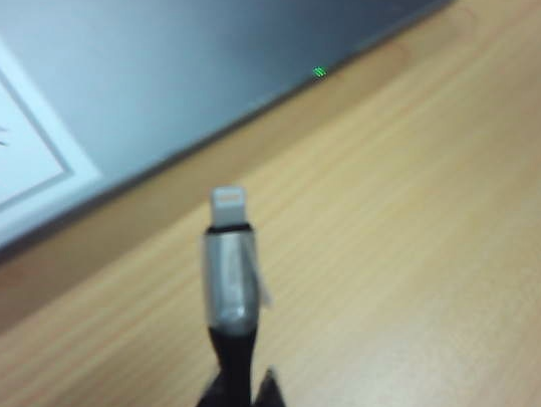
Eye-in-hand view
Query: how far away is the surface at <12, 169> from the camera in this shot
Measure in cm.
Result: about 14.9 cm
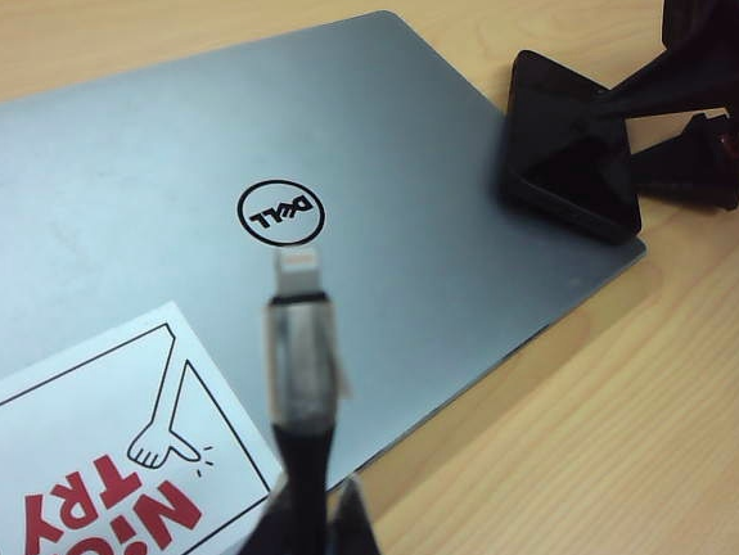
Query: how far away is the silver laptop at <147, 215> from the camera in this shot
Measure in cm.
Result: about 25.3 cm
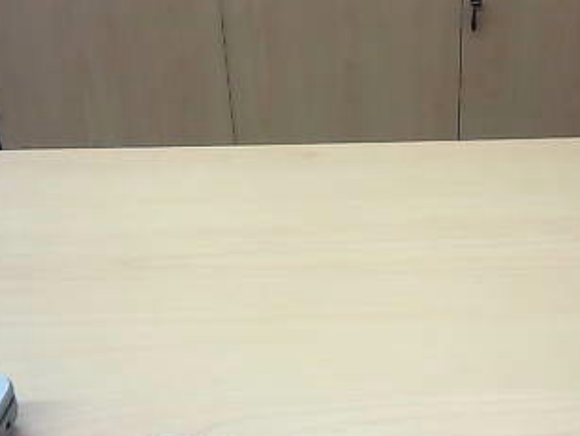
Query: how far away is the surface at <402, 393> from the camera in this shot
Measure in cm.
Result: about 39.2 cm
